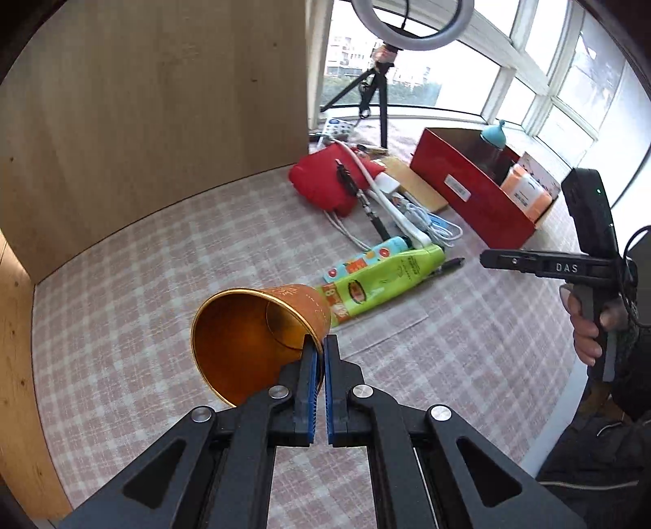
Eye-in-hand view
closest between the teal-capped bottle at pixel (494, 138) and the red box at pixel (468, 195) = red box
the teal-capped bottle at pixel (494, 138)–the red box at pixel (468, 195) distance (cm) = 24.7
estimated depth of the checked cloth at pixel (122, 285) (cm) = 23.9
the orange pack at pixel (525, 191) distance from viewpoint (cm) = 36.7
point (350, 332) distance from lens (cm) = 24.6
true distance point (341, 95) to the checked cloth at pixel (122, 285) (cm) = 52.3
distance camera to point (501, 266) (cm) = 19.5
